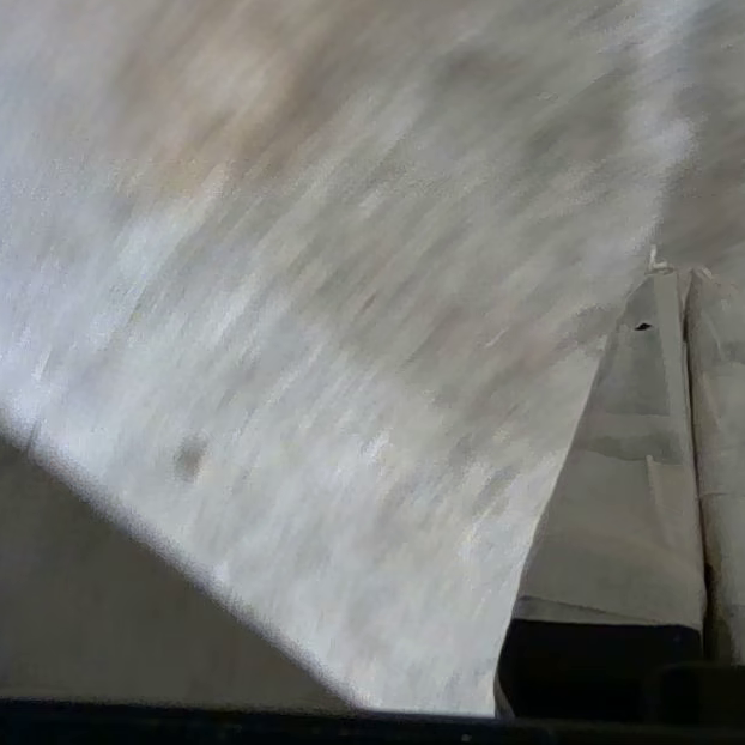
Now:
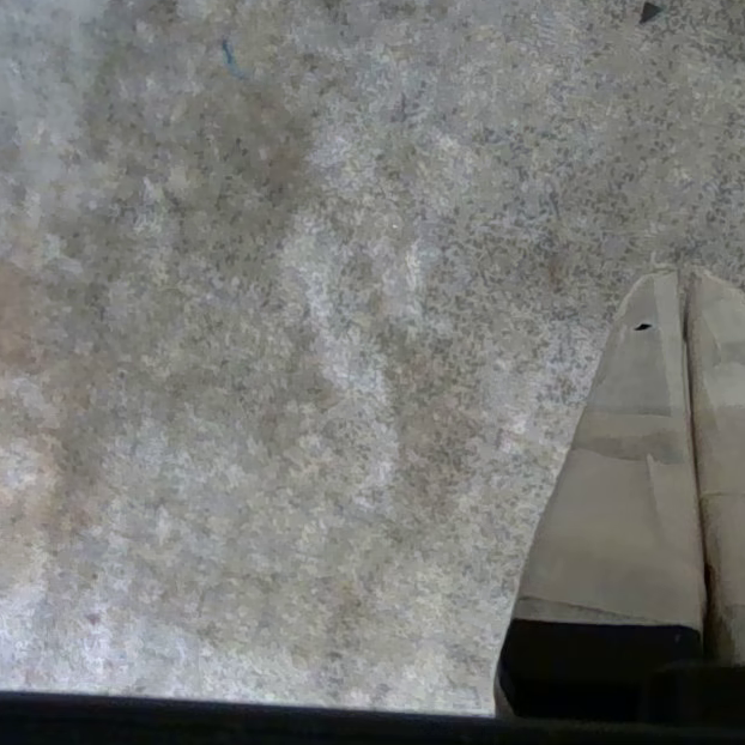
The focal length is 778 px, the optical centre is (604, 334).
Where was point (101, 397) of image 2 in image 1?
[295, 133]
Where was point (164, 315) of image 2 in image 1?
[397, 65]
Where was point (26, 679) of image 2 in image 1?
[99, 416]
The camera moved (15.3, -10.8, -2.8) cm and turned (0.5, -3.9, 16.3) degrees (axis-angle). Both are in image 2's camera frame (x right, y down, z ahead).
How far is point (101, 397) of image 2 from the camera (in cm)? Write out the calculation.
In image 1: (295, 133)
Lens distortion: small
Without the rotation = (295, 133) rotated by (-0.5, 3.9, -16.3) degrees = (313, 230)
Disparity in x = 313 - 101 = 212 px
Pixels from centre = 313 - 604 = -291 px
Depth = (focal length · move right - pixels from centre · move ahead) / disparity = (778 · 15.3 - (-291) · (-2.8)) / 212 = (11903.4 - 814.8) / 212 = 11088.6 / 212 = 52.3 cm
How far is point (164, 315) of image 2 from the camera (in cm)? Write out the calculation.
In image 1: (397, 65)
Lens distortion: small
Without the rotation = (397, 65) rotated by (-0.5, 3.9, -16.3) degrees = (388, 137)
Disparity in x = 388 - 164 = 224 px
Pixels from centre = 388 - 604 = -216 px
Depth = (focal length · move right - pixels from centre · move ahead) / disparity = (778 · 15.3 - (-216) · (-2.8)) / 224 = (11903.4 - 604.8) / 224 = 11298.6 / 224 = 50.4 cm
